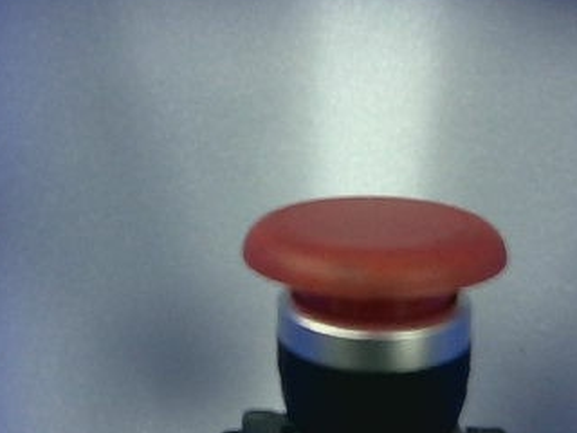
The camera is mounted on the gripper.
Which one is closer up, the surface at x=392, y=285 or the surface at x=565, y=278?
A) the surface at x=565, y=278
B) the surface at x=392, y=285
Answer: B
What is the direct line distance between the surface at x=343, y=367 and the surface at x=76, y=148?
A) 5cm
B) 9cm
C) 3cm
D) 2cm
Answer: B
How much farther from the camera is the surface at x=280, y=36 than the surface at x=408, y=287?
A) 5cm
B) 2cm
C) 3cm
D) 1cm
Answer: A
Say the depth of the surface at x=343, y=367.
A) 55cm
B) 13cm
C) 21cm
D) 34cm
Answer: B
